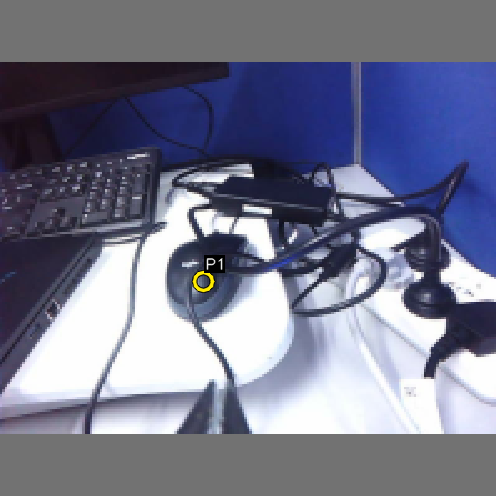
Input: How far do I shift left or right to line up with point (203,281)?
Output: left 3 cm
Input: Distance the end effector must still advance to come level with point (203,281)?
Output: 14 cm
